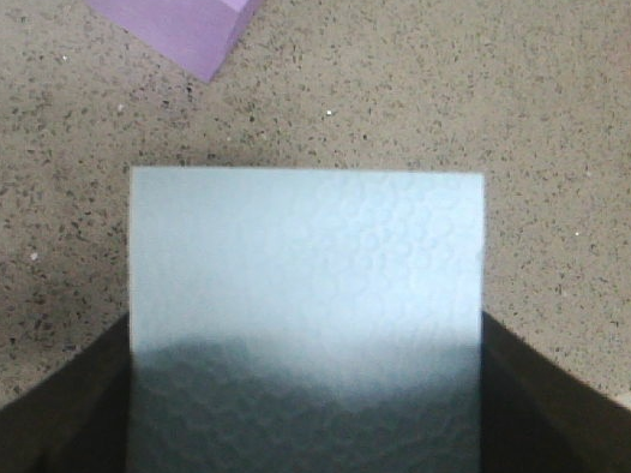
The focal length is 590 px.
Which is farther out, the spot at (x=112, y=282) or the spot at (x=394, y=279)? the spot at (x=112, y=282)
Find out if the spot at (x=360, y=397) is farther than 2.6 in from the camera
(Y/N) Y
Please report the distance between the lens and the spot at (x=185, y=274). 3.7 in
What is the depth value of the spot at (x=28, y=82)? 8.9 in
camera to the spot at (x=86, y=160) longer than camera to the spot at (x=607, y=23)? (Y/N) N
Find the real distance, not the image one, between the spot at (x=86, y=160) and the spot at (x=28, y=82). 1.5 in
